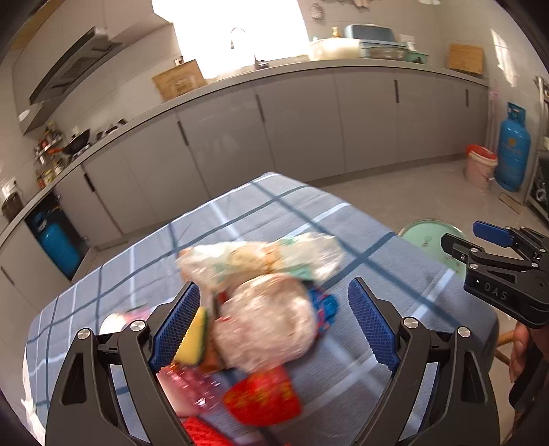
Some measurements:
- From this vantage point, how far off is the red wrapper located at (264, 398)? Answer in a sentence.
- From the lens, the red wrapper located at (264, 398) is about 5.1in away.
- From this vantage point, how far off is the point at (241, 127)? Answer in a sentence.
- From the lens, the point at (241, 127) is about 40.2in away.
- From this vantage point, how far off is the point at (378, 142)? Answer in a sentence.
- From the lens, the point at (378, 142) is about 44.2in away.
